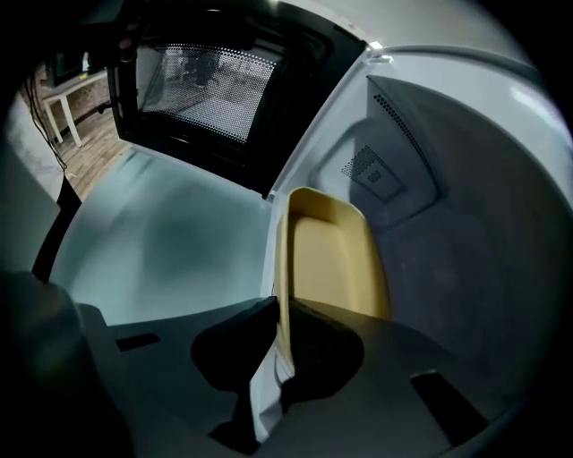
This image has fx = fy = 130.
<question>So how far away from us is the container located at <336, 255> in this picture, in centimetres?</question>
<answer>~14.7 centimetres</answer>
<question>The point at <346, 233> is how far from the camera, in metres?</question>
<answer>~0.160 metres</answer>
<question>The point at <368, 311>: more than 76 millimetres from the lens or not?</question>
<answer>yep</answer>
